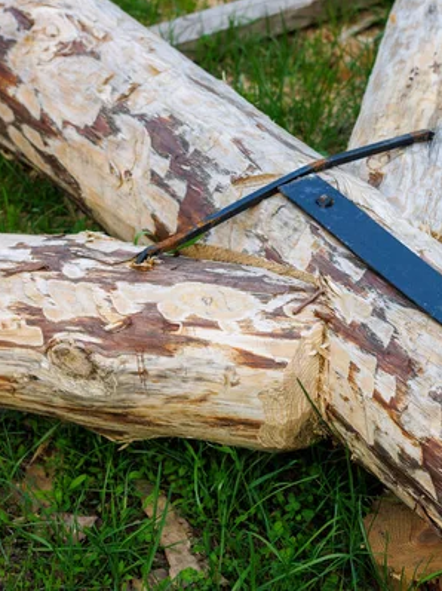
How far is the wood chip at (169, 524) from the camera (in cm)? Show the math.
Opposite edges: (140, 480), (177, 577)
Actual size ≈ 26.0 cm
Size in pixels = sqrt((177 - 140)^2 + (577 - 480)^2) = 104 px
Focal length ≈ 1050 px
Distance = focal length * actual size / size in pixels = 1050 * 26.0 / 104 = 262.5 cm
